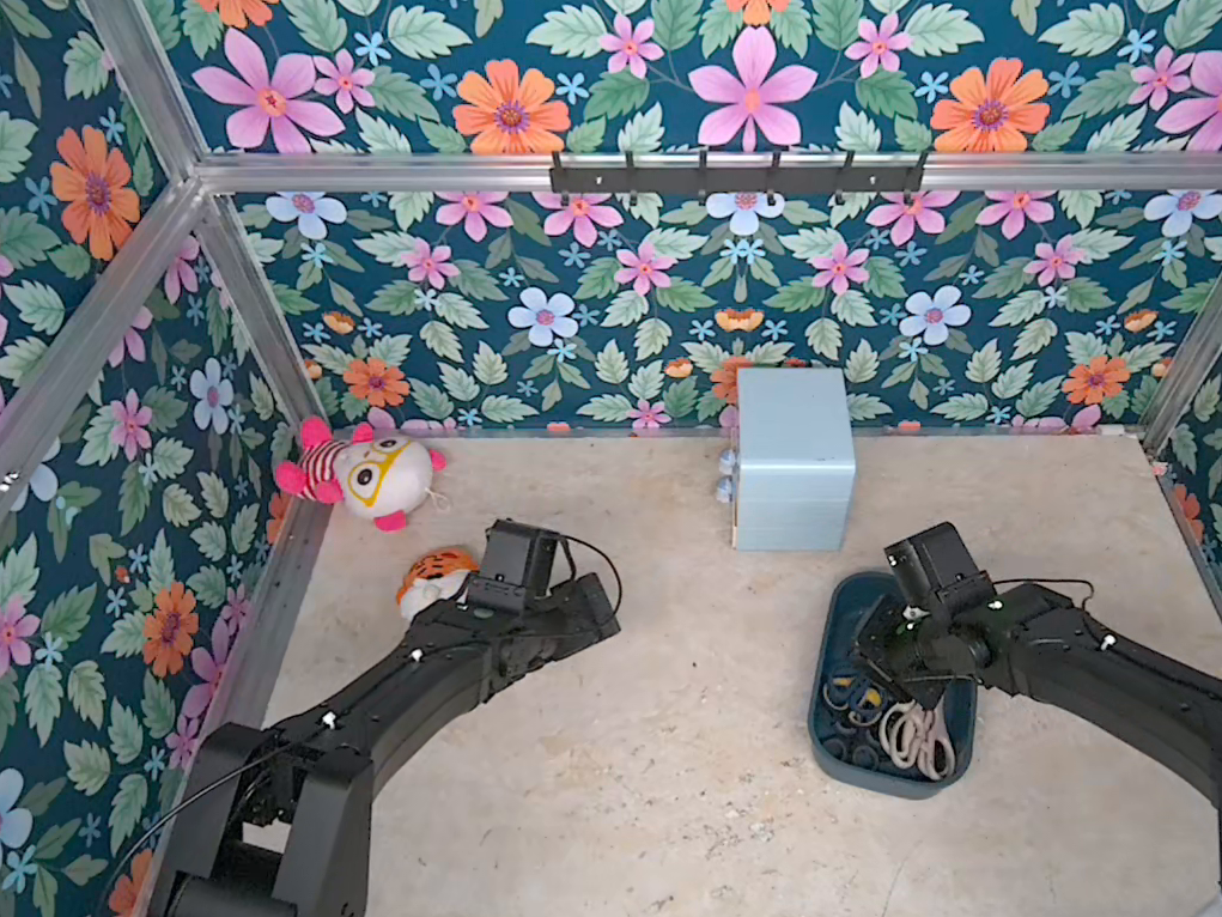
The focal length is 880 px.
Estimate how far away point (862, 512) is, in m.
1.15
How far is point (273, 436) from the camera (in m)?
1.18
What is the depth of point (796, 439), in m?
1.00
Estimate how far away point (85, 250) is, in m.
0.82
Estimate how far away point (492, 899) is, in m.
0.85
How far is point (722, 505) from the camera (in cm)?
114.1
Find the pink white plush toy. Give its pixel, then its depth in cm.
(384, 479), 108.8 cm
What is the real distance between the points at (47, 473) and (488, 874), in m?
0.55
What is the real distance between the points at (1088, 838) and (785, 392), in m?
0.57
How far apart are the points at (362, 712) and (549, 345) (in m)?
0.72
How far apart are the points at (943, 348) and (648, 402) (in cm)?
40.7
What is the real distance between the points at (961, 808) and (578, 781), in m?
0.40
